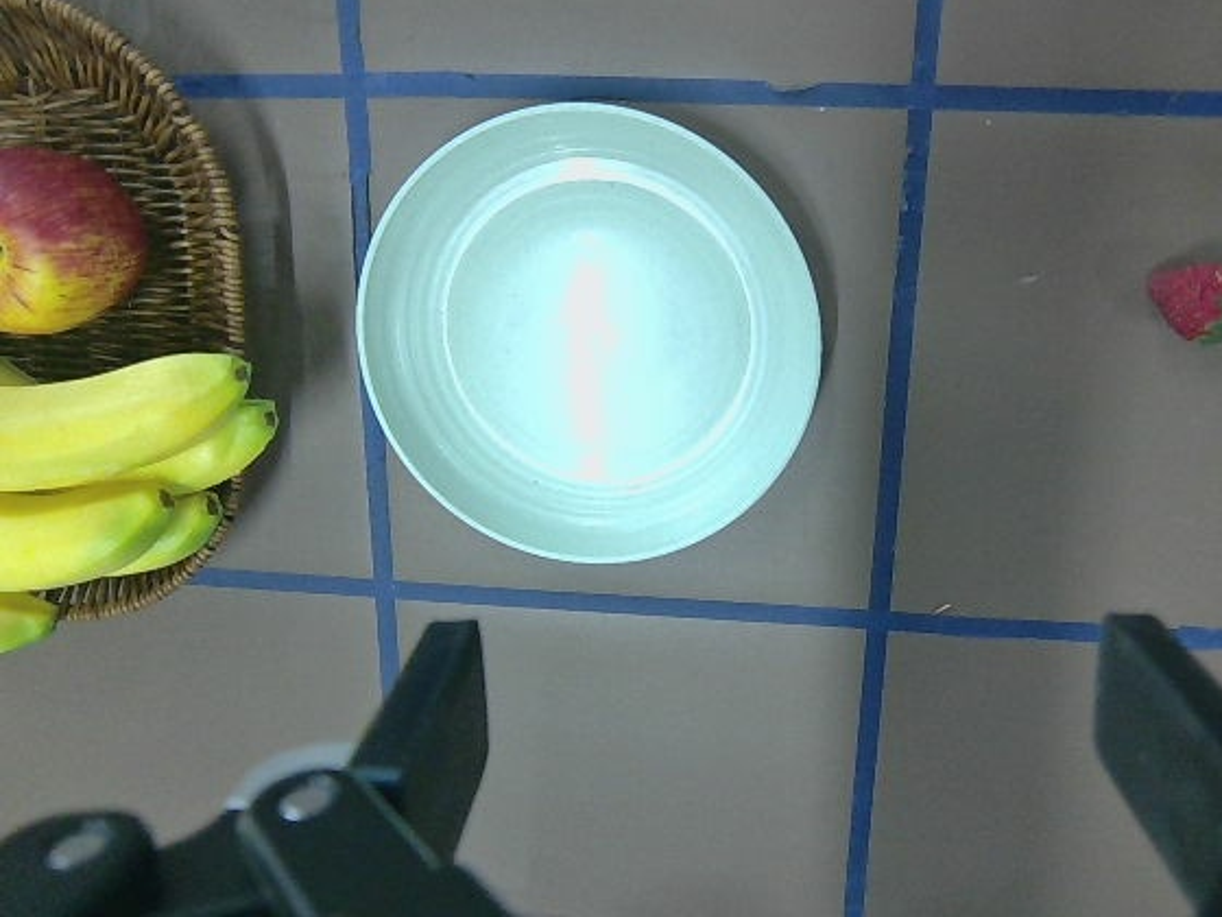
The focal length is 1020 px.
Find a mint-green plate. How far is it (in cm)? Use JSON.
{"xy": [590, 317], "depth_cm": 44.5}
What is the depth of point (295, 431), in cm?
47.8
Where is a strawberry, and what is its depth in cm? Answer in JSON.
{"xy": [1201, 295], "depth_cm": 40.3}
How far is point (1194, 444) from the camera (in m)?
0.45
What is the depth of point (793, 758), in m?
0.50
